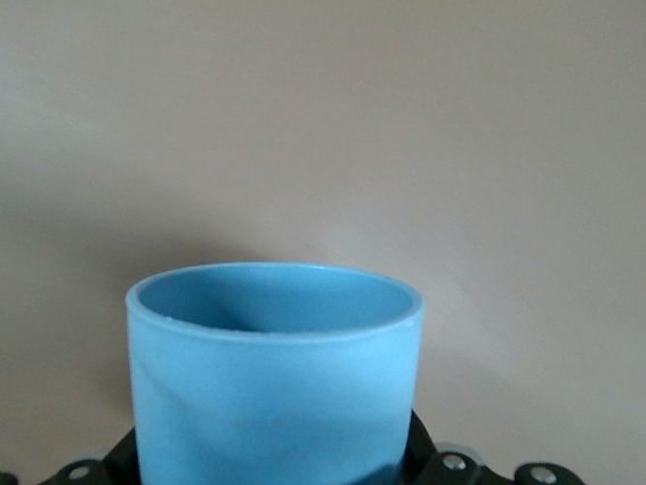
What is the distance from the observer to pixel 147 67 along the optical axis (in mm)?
274

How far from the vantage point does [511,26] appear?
296mm

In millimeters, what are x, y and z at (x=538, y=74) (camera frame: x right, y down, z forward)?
(142, -111, 296)

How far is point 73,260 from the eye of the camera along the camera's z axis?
264mm

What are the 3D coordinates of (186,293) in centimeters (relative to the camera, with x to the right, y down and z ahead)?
(-4.6, 1.7, 14.9)

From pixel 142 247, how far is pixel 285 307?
5.56 inches

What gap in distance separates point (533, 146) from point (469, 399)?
17.0 cm

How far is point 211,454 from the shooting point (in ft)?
0.309

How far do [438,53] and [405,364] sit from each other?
24.2cm

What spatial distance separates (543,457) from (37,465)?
1.040 ft

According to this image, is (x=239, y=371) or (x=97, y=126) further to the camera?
(x=97, y=126)

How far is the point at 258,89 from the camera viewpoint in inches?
11.02

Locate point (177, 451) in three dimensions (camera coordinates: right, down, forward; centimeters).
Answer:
(-3.3, 4.7, 9.7)

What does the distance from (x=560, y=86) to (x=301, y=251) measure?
20.4 centimetres

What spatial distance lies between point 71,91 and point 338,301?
0.734ft

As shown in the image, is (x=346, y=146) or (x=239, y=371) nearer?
(x=239, y=371)

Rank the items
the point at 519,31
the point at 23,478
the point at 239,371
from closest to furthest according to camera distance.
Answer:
the point at 239,371, the point at 23,478, the point at 519,31

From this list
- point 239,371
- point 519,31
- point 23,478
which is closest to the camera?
point 239,371

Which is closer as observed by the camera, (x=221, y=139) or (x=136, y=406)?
(x=136, y=406)

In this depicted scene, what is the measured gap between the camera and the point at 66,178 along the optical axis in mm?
266

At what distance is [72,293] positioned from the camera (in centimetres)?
26.3

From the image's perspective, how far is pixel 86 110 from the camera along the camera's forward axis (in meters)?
0.269

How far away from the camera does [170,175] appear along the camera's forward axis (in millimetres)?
272
